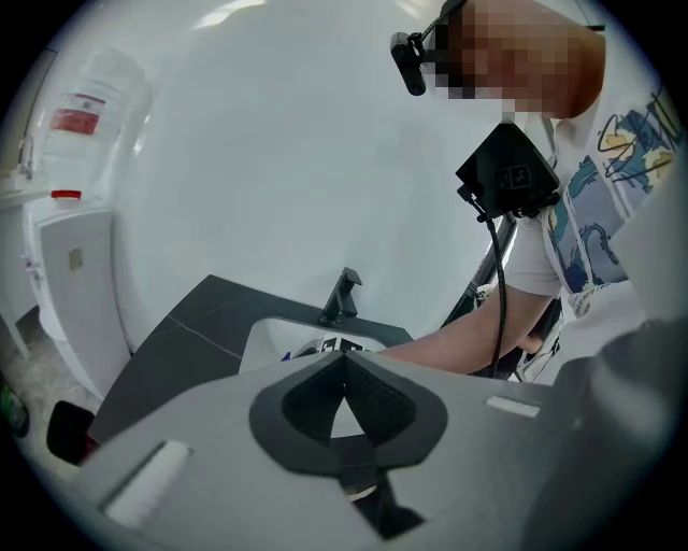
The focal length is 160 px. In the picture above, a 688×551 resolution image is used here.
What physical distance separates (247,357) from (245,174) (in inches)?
17.80

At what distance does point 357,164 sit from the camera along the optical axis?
1.369 ft

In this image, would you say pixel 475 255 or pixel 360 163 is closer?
pixel 360 163

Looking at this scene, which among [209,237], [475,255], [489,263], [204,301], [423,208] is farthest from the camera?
[489,263]

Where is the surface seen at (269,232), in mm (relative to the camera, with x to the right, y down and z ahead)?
(-217, -119, 432)

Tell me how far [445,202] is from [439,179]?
0.093 metres

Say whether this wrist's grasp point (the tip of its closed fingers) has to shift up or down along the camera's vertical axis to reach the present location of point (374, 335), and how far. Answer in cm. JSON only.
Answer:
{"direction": "down", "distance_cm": 16.9}

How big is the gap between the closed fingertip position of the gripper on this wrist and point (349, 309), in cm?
28.1

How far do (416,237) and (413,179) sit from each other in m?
0.202

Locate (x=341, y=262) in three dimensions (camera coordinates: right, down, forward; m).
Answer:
(-0.013, -0.041, 0.520)

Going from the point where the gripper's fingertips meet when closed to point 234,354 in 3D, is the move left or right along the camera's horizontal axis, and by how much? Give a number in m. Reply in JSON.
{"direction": "left", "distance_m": 0.223}

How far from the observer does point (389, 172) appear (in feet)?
1.465

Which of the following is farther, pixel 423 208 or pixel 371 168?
pixel 423 208

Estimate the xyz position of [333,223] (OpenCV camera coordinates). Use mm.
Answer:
(-34, -153, 469)

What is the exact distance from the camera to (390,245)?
1.779ft

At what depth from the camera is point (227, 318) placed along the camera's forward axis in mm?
330

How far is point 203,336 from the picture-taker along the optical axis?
25.2 cm

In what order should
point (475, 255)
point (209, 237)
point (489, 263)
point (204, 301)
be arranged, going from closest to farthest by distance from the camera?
1. point (204, 301)
2. point (209, 237)
3. point (475, 255)
4. point (489, 263)

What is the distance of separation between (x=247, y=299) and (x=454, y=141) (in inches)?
35.23

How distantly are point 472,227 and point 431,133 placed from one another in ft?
1.406

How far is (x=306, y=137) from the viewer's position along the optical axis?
14.09 inches

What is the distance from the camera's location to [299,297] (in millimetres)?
531

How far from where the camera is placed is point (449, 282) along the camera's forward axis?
686 mm

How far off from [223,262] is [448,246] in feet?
2.710

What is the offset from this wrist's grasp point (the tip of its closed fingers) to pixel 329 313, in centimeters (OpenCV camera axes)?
(-5.7, 6.7, 37.8)

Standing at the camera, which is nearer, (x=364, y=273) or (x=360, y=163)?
(x=360, y=163)

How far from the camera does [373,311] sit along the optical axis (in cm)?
63.1
